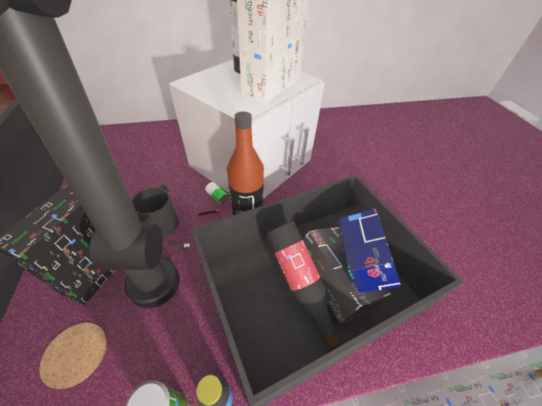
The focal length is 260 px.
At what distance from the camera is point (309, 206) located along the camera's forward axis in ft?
2.05

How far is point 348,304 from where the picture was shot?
1.530 feet

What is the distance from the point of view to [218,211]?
26.89 inches

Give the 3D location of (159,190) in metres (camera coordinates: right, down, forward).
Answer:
(-0.264, -0.029, 0.623)

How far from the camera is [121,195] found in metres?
0.36

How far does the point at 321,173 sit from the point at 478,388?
3.525 ft

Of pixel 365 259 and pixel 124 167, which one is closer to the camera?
pixel 365 259

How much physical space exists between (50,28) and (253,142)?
1.180ft

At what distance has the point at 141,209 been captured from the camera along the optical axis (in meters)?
0.63

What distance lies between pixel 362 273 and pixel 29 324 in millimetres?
618

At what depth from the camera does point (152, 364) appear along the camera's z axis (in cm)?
45.9

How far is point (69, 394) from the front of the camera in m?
0.43

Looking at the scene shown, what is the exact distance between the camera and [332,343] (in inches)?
18.29

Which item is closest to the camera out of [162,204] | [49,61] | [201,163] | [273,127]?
[49,61]

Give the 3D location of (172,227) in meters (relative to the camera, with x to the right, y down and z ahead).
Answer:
(-0.238, 0.058, 0.634)

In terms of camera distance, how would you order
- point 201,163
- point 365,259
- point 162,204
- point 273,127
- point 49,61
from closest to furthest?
point 49,61, point 365,259, point 273,127, point 162,204, point 201,163

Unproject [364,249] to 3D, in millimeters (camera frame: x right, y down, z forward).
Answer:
(157, 77, 441)

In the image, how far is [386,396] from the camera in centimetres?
100.4

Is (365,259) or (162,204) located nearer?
(365,259)

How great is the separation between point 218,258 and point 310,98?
0.44 metres

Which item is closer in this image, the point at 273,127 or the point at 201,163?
the point at 273,127

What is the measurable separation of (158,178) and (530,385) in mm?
1602

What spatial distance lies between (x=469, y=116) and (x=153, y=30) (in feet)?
3.98
